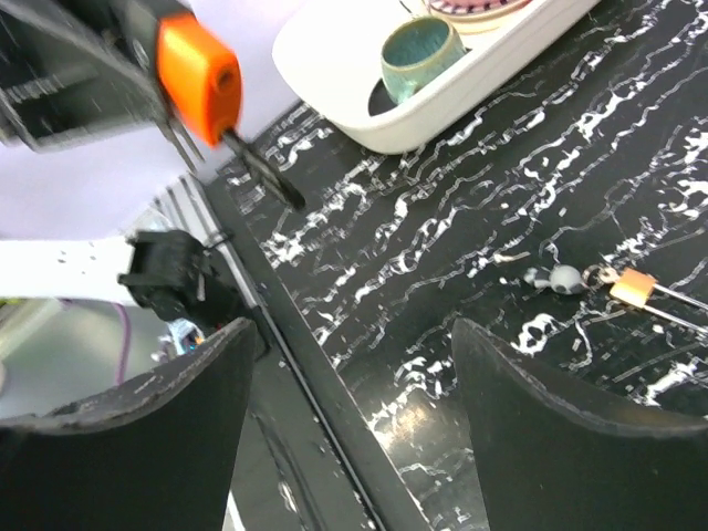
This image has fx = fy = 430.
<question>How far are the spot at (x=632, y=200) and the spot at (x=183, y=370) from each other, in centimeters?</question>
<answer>45.0</answer>
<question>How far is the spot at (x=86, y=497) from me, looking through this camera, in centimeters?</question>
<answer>5.6</answer>
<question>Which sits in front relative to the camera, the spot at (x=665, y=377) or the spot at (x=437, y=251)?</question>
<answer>spot at (x=665, y=377)</answer>
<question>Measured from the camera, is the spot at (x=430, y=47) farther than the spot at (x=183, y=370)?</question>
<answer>Yes.</answer>
